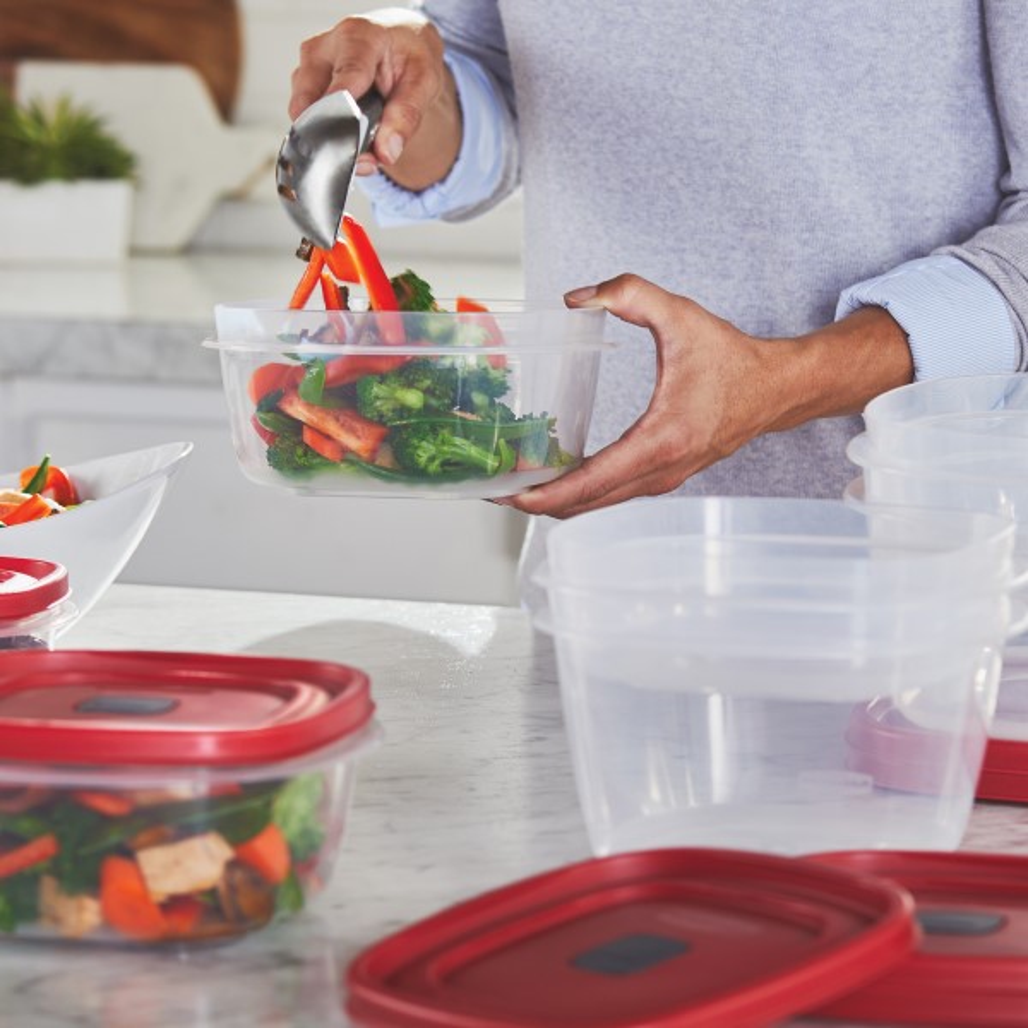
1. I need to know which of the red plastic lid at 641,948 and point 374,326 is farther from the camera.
Of the red plastic lid at 641,948 and point 374,326, the one with the larger depth is point 374,326.
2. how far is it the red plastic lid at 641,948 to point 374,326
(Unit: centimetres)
The real-world distance between the red plastic lid at 641,948 and point 374,326 is approximately 44 cm.
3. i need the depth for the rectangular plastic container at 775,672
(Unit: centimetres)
The photo places the rectangular plastic container at 775,672 at a depth of 108 cm.
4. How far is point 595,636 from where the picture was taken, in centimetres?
In this image, the depth of point 595,636 is roughly 109 cm.
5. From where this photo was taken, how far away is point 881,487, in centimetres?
The photo places point 881,487 at a depth of 124 cm.
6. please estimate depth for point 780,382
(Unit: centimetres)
The z-distance from the camera to point 780,382 is 149 cm.
